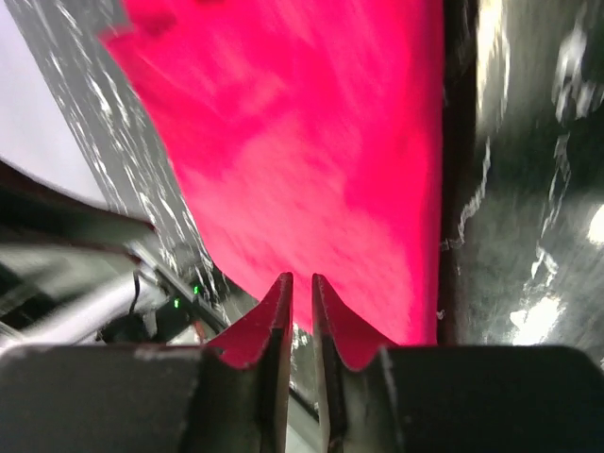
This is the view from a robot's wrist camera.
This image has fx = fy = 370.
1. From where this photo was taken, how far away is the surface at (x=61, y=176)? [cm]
About 68.1 cm.
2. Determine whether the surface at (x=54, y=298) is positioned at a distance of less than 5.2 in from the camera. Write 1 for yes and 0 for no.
0
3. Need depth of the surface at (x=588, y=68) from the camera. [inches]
About 3.9 in.
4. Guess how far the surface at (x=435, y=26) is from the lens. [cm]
About 11.2 cm.
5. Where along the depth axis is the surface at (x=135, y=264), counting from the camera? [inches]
About 8.0 in.
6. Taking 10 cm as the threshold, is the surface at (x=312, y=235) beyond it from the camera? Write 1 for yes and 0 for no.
1
